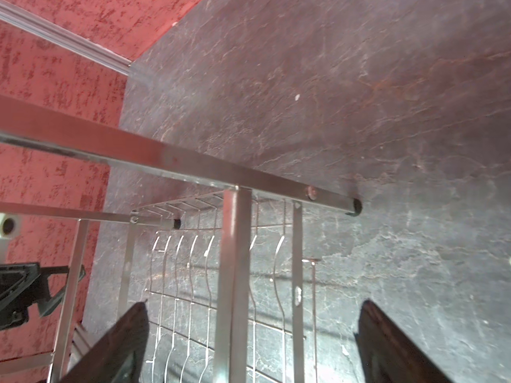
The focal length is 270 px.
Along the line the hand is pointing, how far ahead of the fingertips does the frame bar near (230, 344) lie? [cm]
roughly 1.9 cm
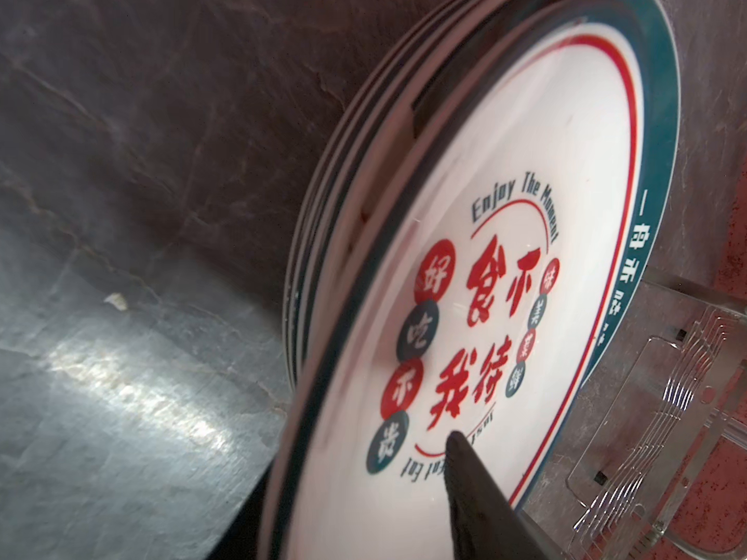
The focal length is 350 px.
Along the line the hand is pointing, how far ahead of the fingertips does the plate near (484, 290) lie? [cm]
roughly 4.2 cm
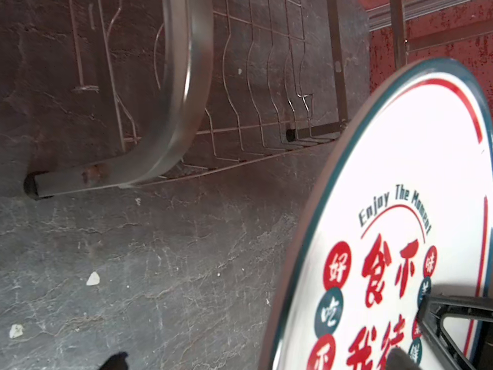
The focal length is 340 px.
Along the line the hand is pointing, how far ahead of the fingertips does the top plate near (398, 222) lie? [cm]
roughly 6.3 cm
